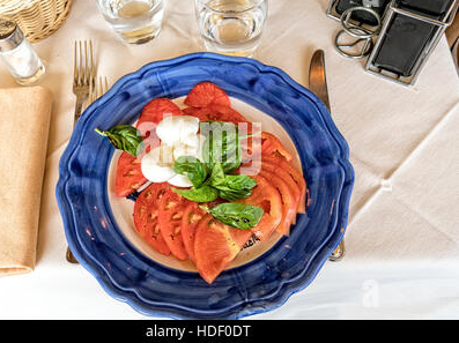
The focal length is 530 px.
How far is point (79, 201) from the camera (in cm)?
45.6
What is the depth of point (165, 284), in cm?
42.9
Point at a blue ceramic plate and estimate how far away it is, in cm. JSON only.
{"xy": [237, 280], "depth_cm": 42.9}
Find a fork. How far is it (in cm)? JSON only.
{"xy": [82, 89], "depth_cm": 52.2}
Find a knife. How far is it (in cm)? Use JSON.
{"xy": [323, 96], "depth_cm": 49.9}
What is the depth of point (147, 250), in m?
0.449
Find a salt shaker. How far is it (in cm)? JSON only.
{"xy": [15, 51], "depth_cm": 49.3}
